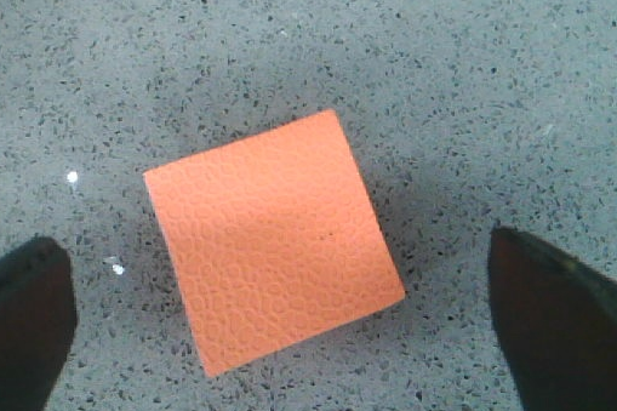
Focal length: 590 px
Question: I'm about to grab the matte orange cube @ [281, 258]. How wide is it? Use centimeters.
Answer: 5.8 cm

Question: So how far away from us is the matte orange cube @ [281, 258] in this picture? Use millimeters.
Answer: 164 mm

